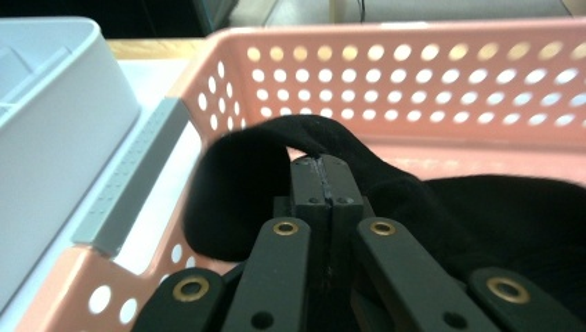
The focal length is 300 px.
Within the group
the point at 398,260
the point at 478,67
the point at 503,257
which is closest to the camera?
the point at 398,260

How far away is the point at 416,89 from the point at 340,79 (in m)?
0.048

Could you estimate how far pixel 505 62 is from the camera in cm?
16.8

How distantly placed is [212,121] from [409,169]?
0.133 metres

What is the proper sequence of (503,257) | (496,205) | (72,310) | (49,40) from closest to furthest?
(72,310) → (503,257) → (496,205) → (49,40)

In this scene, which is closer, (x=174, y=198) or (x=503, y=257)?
(x=503, y=257)

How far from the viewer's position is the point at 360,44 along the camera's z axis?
0.574 ft

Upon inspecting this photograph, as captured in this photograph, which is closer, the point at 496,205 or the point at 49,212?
the point at 496,205

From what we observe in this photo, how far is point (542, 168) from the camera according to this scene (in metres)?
0.191

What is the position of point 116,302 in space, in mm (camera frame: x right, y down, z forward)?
(-65, 51, 111)

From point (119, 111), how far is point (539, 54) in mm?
292

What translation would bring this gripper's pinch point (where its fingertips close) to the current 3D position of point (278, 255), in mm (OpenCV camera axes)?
(-12, 12, -51)

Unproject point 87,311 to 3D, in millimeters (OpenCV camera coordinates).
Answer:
(-69, 49, 100)

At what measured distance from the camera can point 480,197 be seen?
160 millimetres

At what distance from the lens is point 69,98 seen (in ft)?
0.659

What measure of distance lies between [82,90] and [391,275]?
9.38 inches

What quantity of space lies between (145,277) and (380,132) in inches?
6.81

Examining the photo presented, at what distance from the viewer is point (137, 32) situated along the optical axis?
1.256 metres

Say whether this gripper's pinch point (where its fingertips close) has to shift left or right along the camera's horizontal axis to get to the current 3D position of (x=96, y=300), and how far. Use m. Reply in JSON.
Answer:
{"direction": "left", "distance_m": 0.077}

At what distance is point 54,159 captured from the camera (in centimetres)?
19.5

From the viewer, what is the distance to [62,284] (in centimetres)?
9.5

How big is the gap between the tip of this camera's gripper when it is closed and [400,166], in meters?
0.114

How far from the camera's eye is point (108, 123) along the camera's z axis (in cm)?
23.9

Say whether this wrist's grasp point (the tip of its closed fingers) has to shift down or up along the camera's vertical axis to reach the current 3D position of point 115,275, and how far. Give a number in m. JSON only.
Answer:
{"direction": "down", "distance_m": 0.035}

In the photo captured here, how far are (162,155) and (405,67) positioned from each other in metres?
0.145

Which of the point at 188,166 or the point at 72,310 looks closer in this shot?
the point at 72,310

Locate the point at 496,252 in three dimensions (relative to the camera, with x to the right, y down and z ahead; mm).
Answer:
(89, 38, 130)
